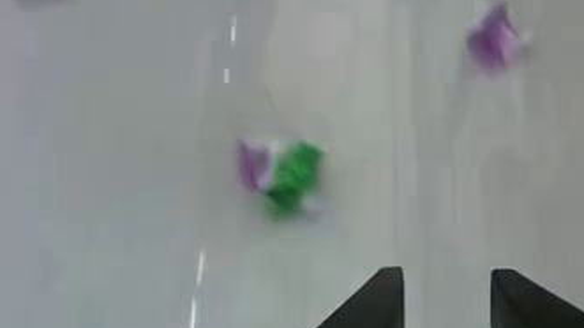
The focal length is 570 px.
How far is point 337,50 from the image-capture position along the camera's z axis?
0.996ft

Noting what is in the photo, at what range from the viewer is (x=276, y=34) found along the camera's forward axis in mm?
309

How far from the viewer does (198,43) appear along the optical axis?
30.6 centimetres

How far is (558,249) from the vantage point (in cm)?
24.5

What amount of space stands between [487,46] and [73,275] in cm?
22.9

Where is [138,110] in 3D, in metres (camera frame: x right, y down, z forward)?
(-0.070, -0.025, 0.287)

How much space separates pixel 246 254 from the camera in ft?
0.819

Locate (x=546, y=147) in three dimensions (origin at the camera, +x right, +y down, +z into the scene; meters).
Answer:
(0.128, -0.009, 0.272)

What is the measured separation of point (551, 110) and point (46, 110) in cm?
24.6

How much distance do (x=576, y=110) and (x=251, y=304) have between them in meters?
0.192

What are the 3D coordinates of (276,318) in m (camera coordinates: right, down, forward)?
(-0.006, 0.063, 0.236)

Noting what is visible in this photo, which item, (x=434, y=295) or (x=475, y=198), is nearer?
(x=434, y=295)

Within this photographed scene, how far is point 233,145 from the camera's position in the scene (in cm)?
27.6

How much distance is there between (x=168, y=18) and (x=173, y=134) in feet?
0.234

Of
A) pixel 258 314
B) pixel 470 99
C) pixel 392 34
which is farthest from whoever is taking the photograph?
pixel 392 34

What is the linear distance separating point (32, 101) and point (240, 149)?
0.098m

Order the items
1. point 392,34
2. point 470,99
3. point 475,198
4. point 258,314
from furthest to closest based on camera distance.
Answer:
point 392,34 → point 470,99 → point 475,198 → point 258,314

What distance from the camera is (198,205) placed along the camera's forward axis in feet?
0.859

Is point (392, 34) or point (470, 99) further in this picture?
point (392, 34)

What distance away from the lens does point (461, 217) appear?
255 mm

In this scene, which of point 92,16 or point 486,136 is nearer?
point 486,136

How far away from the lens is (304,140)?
0.277 m
